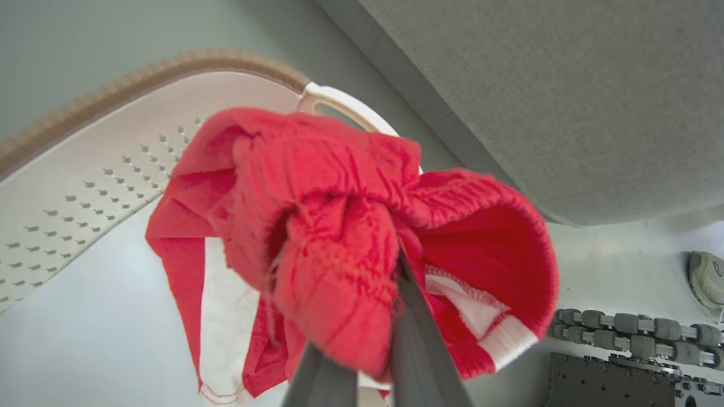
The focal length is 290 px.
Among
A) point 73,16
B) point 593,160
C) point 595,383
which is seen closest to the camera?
point 593,160

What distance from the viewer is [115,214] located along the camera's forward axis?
0.694 feet

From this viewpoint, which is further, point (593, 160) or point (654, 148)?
point (593, 160)

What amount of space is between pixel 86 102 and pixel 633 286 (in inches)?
30.41

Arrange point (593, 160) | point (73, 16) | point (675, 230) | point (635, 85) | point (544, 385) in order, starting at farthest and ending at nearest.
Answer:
1. point (675, 230)
2. point (544, 385)
3. point (73, 16)
4. point (593, 160)
5. point (635, 85)

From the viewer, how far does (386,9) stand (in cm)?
23.8

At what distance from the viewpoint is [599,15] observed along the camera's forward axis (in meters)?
0.162

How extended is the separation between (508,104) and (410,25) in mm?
102

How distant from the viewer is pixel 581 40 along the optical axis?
0.574 ft

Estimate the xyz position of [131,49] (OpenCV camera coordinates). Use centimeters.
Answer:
(-23.7, -15.9, 29.5)

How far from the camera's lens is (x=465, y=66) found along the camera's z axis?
23.0cm

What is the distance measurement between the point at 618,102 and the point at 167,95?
0.938 feet

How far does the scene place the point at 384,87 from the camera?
37.1 cm

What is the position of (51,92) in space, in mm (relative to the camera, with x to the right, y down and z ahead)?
(-290, -105, 261)

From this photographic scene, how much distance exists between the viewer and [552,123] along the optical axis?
0.219 metres

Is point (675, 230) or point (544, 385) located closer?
point (544, 385)

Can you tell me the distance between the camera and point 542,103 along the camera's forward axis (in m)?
0.213

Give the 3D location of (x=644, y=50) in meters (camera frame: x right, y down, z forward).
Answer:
(0.166, -0.091, 0.161)

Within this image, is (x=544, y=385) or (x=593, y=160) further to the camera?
(x=544, y=385)

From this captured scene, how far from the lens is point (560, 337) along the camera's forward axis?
0.373 metres

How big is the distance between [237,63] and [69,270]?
0.191m

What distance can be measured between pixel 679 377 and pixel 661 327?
5.8 centimetres

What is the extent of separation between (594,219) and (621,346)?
0.161 metres
